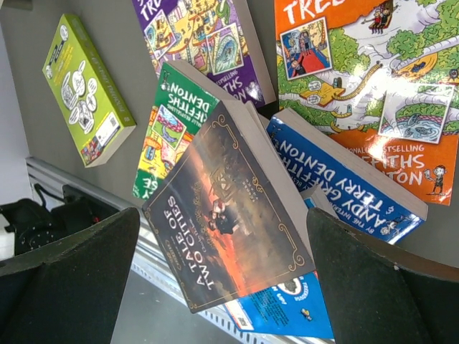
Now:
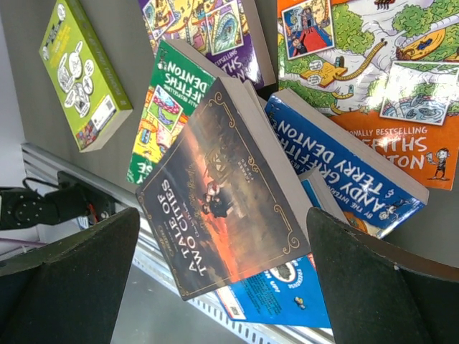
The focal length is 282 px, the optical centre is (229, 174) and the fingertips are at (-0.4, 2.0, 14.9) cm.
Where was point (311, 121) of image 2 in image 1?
[312, 141]
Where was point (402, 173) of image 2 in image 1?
[401, 189]
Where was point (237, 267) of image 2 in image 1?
[244, 282]
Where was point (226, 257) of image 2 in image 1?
[234, 272]
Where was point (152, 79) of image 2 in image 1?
[155, 99]
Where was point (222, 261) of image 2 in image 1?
[230, 276]
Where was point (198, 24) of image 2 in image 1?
[198, 45]
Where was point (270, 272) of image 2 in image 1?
[276, 286]
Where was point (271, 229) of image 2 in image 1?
[277, 247]
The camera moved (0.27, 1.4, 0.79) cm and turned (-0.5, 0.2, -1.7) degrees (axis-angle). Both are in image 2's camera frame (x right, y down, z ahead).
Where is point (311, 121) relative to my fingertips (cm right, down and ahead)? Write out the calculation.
Same point in image 1: (312, 141)
Lens distortion: small
Corrected for the turn = (312, 141) rotated by (0.5, -0.2, 1.7) degrees = (312, 141)
Disparity in y = 141 - 121 = 20 px
Pixels from centre = 141 - 174 = -33 px
Depth = (focal length * move down - pixels from centre * move ahead) / disparity = (282 * 1.4 - (-33) * 0.79) / 20 = (394.8 - (-26.07)) / 20 = 420.87 / 20 = 21.0 cm
Right of the camera = (x - centre x) * depth / focal length = (311 - 229) * 21.0 / 282 = 6.1 cm
Down from the camera = (y - centre y) * depth / focal length = (121 - 174) * 21.0 / 282 = -3.9 cm
From the fingertips = (right, down, depth) - fingertips = (6.1, -3.9, 21.0) - (-0.4, 2.0, 14.9) = (6.5, -5.9, 6.1) cm
Would closing now pinch that exact spot? no
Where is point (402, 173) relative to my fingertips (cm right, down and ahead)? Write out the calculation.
Same point in image 1: (401, 189)
Lens distortion: small
Corrected for the turn = (401, 189) rotated by (0.5, -0.2, 1.7) degrees = (399, 192)
Disparity in y = 192 - 173 = 19 px
Pixels from centre = 192 - 174 = 18 px
Depth = (focal length * move down - pixels from centre * move ahead) / disparity = (282 * 1.4 - 18 * 0.79) / 19 = (394.8 - 14.22) / 19 = 380.58 / 19 = 20.0 cm
Right of the camera ~ 12.4 cm
Down from the camera ~ 0.0 cm
From the fingertips = (right, down, depth) - fingertips = (12.4, 0.0, 20.0) - (-0.4, 2.0, 14.9) = (12.8, -2.0, 5.1) cm
Would closing now pinch that exact spot? no
